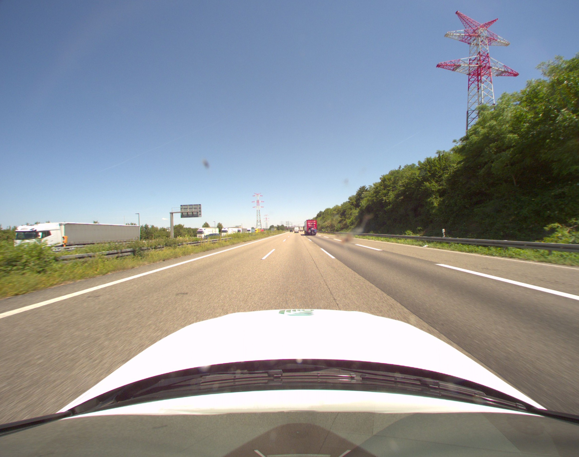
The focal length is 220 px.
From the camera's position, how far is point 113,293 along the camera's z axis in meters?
5.50

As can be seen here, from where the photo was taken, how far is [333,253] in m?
13.5

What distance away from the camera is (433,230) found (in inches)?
883

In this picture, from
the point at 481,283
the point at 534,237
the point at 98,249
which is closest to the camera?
the point at 481,283

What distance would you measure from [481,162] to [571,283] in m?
15.7

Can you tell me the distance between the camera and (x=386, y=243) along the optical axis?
20.5 metres

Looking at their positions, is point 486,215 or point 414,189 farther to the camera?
point 414,189

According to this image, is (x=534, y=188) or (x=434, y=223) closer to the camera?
(x=534, y=188)

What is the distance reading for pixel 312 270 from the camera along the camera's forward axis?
26.2 ft

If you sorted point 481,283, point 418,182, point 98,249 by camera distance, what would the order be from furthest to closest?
1. point 418,182
2. point 98,249
3. point 481,283

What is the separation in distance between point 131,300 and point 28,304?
212cm

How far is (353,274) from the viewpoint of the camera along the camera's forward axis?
717 centimetres

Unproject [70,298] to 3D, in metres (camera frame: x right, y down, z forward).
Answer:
(-5.19, 1.64, 5.04)

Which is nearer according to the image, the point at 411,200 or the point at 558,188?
the point at 558,188

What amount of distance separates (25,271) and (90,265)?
177 cm

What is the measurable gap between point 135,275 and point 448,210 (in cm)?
2607

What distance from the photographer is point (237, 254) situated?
46.6 ft

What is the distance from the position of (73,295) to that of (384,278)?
8.25m

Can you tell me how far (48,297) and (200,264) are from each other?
5189mm

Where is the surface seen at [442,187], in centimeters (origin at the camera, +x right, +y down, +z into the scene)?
(1645, -426, 2389)

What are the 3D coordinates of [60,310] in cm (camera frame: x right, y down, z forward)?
(-461, 164, 429)

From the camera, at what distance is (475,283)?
5.62 meters

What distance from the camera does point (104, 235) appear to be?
3467 centimetres
